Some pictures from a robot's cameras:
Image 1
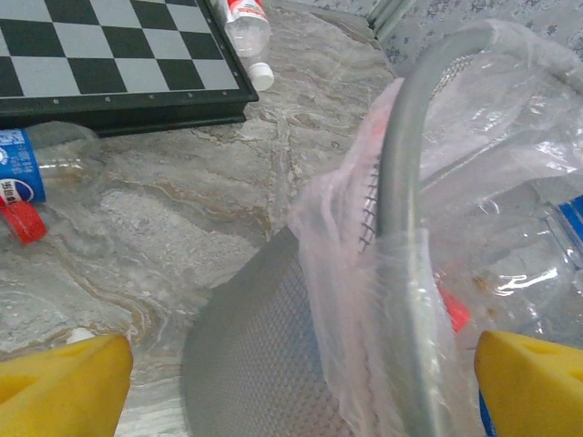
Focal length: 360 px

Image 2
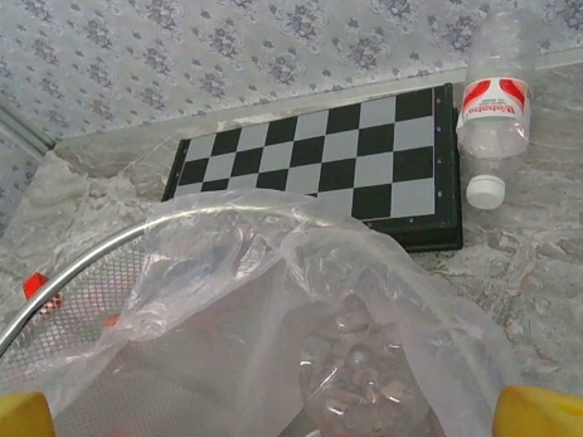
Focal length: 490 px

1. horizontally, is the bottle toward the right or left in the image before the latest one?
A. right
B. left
B. left
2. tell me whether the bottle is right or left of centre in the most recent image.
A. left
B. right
B. right
